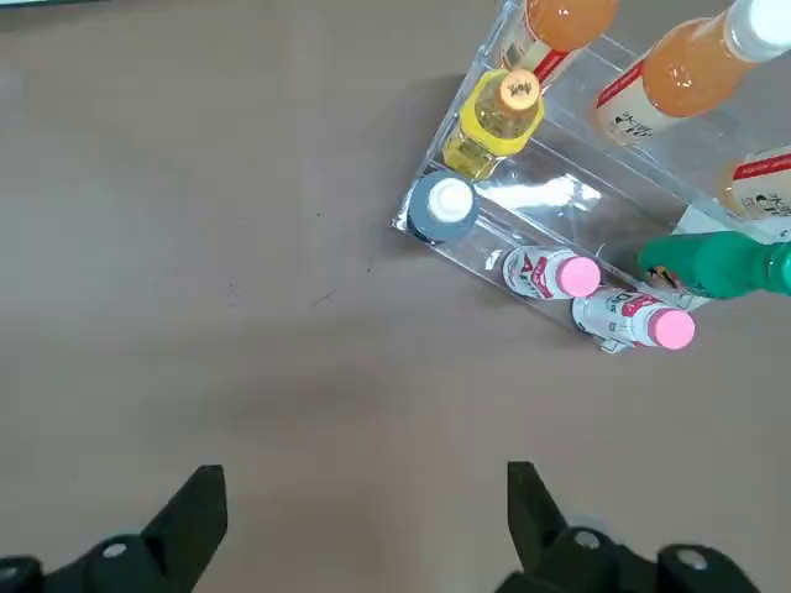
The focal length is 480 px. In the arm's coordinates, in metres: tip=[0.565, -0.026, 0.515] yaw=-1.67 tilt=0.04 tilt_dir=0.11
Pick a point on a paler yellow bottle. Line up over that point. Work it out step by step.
Paler yellow bottle: at (501, 114)
Going straight down, the gripper lands at: (395, 310)
Offset right in the picture ≈ 0.084 m
Offset up in the picture ≈ 0.174 m
Picture right, in the arm's axes = (cos(yaw), sin(yaw)) = (cos(-1.67), sin(-1.67)) = (-0.099, -0.995)
Picture up, in the arm's axes = (-sin(yaw), cos(yaw)) = (0.995, -0.099)
Move = offset right * picture right + offset up * picture up = 0.084 * (-0.099, -0.995) + 0.174 * (0.995, -0.099) = (0.165, -0.101) m
Target = tip + move = (0.565, -0.026) + (0.165, -0.101) = (0.730, -0.127) m
Length of the move = sqrt(0.165^2 + (-0.101)^2) = 0.193 m
Lined up before the move (within 0.02 m)? 0.193 >= 0.02, so no
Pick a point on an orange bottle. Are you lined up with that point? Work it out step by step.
Orange bottle: at (696, 67)
Going straight down, the gripper lands at: (395, 310)
Offset right in the picture ≈ 0.202 m
Offset up in the picture ≈ 0.191 m
Picture right, in the arm's axes = (cos(yaw), sin(yaw)) = (cos(-1.67), sin(-1.67)) = (-0.099, -0.995)
Picture up, in the arm's axes = (-sin(yaw), cos(yaw)) = (0.995, -0.099)
Move = offset right * picture right + offset up * picture up = 0.202 * (-0.099, -0.995) + 0.191 * (0.995, -0.099) = (0.170, -0.220) m
Target = tip + move = (0.565, -0.026) + (0.170, -0.220) = (0.735, -0.246) m
Length of the move = sqrt(0.170^2 + (-0.220)^2) = 0.278 m
Lined up (within 0.02 m)? 0.278 >= 0.02, so no
